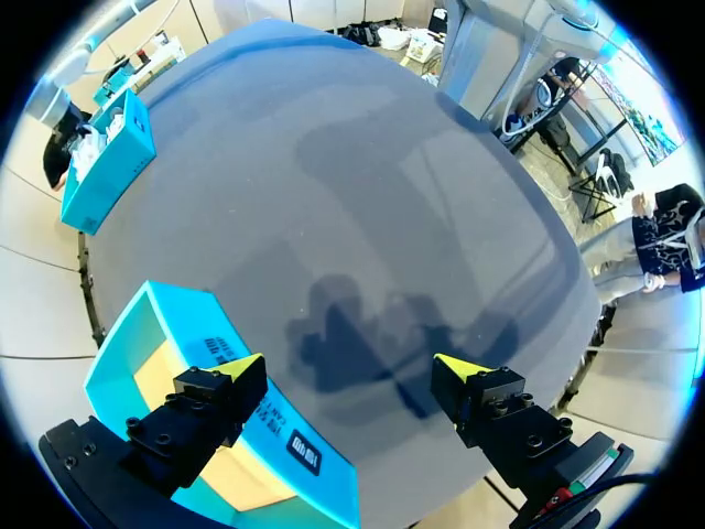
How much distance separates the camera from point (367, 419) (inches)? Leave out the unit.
11.5

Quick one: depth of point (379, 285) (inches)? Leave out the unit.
12.9

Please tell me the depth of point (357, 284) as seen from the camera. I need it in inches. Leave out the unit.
12.9

